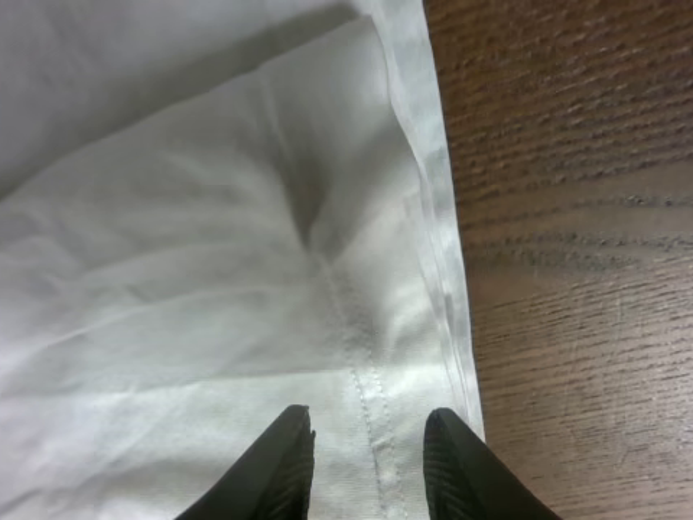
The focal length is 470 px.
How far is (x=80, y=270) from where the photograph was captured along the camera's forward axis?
0.140m

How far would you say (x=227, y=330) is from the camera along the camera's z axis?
138mm

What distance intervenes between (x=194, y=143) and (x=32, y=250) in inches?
2.46

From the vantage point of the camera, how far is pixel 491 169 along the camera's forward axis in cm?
11.1

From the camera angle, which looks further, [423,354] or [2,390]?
[2,390]

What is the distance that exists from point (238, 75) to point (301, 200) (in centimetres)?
3.4

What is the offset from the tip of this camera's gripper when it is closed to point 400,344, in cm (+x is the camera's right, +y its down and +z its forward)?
(1.1, -1.1, 3.4)

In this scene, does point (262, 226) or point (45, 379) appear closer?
point (262, 226)

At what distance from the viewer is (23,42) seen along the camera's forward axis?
12.3 centimetres

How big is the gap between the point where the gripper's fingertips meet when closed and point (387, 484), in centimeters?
6.2

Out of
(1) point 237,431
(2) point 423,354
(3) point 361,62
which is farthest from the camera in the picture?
(1) point 237,431

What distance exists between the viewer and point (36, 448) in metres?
0.167

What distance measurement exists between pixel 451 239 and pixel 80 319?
114mm

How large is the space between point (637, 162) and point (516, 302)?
0.043 metres

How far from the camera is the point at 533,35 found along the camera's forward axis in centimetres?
10.0

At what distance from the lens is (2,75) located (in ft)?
0.418

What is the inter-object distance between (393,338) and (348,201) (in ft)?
0.130

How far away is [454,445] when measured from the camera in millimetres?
73

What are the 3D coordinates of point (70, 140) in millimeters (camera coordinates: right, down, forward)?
(-75, -32, 130)

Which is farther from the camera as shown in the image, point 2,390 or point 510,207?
point 2,390

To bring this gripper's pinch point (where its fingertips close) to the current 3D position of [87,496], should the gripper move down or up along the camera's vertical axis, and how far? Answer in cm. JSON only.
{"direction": "down", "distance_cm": 5.0}

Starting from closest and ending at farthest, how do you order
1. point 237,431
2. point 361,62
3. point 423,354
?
1. point 361,62
2. point 423,354
3. point 237,431

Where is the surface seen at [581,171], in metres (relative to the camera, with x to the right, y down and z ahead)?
(0.055, -0.021, 0.107)

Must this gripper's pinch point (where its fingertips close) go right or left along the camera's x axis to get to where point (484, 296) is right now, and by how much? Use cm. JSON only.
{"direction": "right", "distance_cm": 3.2}

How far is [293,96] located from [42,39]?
6.8 cm

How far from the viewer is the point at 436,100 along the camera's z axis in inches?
4.24

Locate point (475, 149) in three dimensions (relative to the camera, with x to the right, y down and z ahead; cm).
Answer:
(3.1, -2.6, 11.0)
